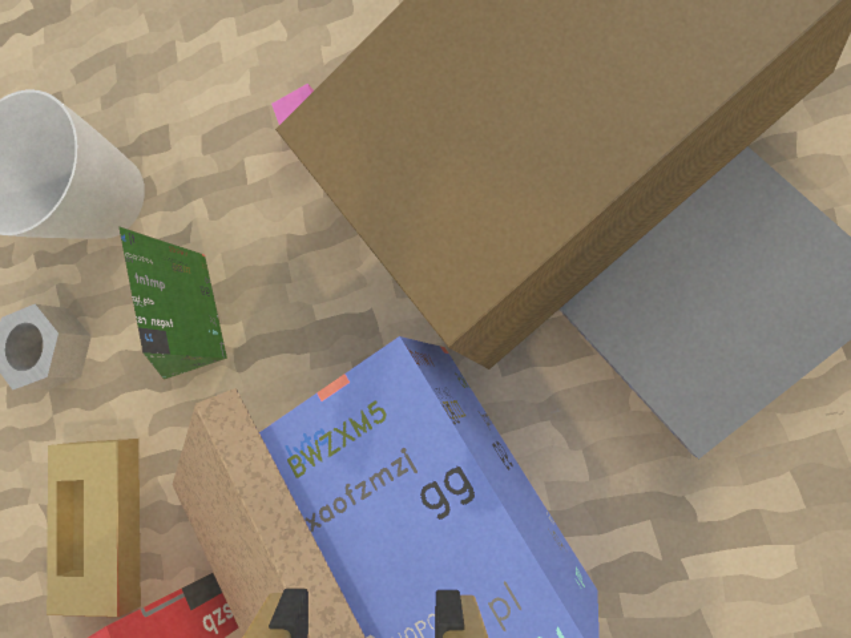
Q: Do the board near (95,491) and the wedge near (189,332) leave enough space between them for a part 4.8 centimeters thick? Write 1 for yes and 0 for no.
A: 0
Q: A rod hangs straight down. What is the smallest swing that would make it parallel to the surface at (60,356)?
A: 1 degree
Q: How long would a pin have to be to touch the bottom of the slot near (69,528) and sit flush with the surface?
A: 1.0 centimeters
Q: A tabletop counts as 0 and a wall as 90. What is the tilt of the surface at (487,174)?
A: 9 degrees
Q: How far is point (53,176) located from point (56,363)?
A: 10.0 centimeters
